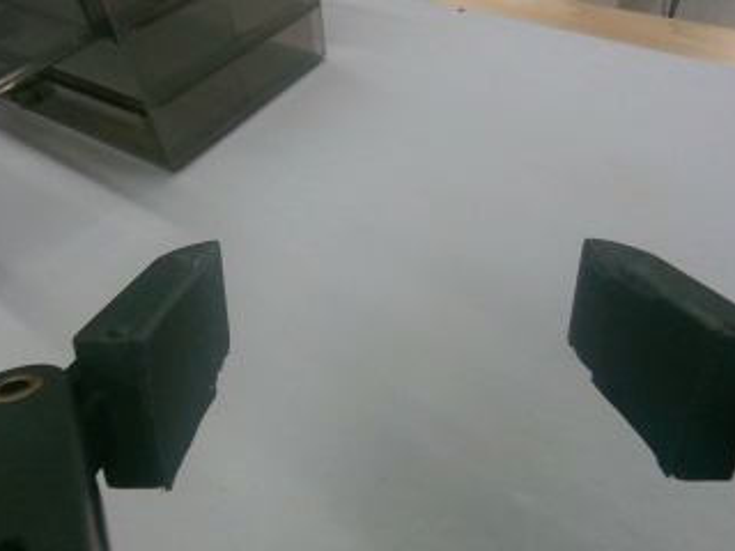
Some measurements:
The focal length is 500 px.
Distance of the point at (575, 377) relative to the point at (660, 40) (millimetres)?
Around 296 millimetres.
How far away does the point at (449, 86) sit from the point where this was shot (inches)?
Around 11.6 inches.
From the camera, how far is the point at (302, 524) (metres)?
Around 0.143 metres.
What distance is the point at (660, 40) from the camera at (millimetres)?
Around 346 millimetres.
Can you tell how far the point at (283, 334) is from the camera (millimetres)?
Around 186 millimetres.
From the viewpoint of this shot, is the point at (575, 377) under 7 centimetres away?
Nope.
